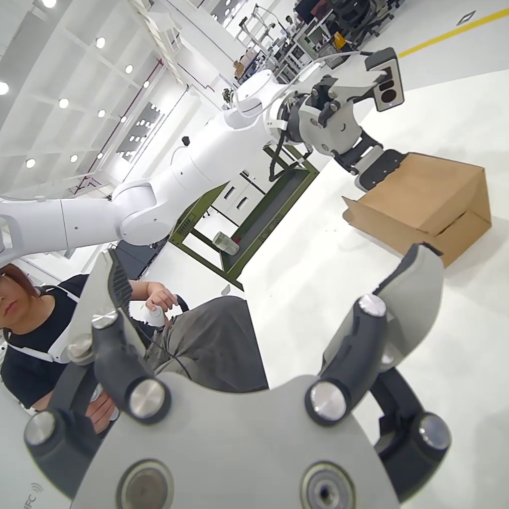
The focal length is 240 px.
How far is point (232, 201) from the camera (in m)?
1.916
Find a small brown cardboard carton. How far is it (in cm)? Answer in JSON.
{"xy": [433, 200], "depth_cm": 21.3}
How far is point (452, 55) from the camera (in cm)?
151.7
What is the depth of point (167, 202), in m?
0.422
